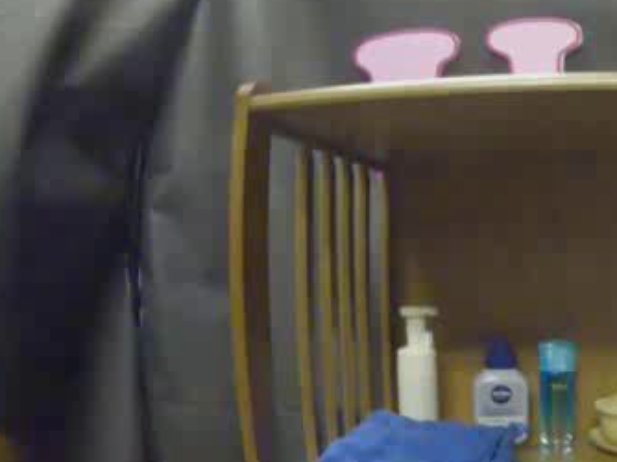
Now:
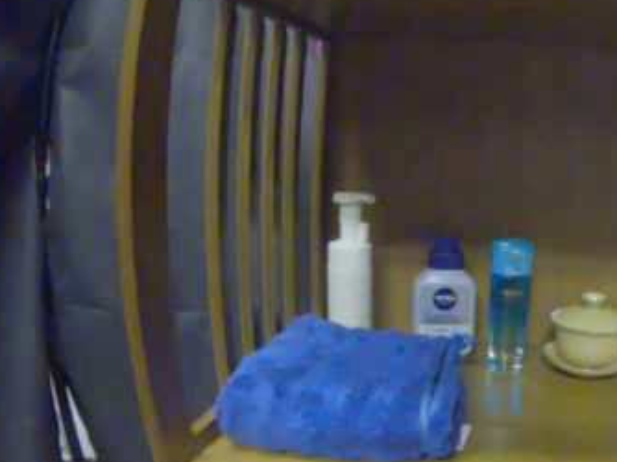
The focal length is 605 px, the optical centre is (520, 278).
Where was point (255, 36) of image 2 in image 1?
[328, 174]
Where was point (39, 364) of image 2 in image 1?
[135, 453]
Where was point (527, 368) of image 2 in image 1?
[576, 450]
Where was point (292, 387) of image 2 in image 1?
out of view
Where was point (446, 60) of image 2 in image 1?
[491, 183]
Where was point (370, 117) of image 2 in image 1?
[428, 238]
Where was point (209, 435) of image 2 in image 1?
out of view
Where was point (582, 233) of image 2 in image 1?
out of view
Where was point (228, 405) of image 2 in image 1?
out of view
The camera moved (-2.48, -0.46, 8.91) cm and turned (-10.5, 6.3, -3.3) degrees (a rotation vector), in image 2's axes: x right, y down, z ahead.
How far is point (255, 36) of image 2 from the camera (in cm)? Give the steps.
In image 1: (328, 174)
Lens distortion: too large to triangulate
Depth by eye ≈ 40.2 cm
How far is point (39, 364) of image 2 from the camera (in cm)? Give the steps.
In image 1: (135, 453)
Lens distortion: too large to triangulate
Depth by eye ≈ 57.2 cm
